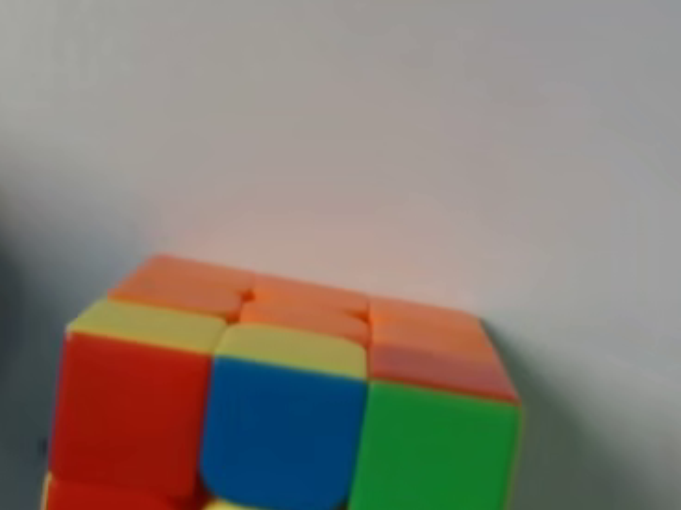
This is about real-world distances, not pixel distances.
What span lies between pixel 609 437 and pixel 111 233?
3.55 inches

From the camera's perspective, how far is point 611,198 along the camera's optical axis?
18.4 centimetres

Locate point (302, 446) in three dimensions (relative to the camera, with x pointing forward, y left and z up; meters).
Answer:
(0.133, 0.005, -0.023)

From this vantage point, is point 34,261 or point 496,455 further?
point 34,261

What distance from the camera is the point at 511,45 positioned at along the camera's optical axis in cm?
18.1

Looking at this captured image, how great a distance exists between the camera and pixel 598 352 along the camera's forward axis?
0.188 metres

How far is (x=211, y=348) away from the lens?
0.442ft

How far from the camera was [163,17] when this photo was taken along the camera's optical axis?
0.179 metres

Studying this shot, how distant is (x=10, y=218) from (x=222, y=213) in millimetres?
36

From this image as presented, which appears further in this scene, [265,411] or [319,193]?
[319,193]

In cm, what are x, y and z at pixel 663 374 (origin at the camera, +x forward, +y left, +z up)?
(18.9, -5.3, -2.0)

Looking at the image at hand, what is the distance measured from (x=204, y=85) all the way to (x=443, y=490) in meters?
0.080

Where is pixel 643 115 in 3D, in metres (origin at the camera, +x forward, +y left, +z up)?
(0.182, -0.047, 0.022)

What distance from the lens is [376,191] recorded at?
18.4cm

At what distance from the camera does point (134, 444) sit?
0.133 m

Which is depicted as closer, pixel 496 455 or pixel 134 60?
pixel 496 455

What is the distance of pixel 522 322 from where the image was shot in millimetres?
188

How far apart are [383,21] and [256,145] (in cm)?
2.8

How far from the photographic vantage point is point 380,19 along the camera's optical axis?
0.180 meters

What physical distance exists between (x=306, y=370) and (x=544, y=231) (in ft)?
0.219

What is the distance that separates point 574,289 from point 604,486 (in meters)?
0.035
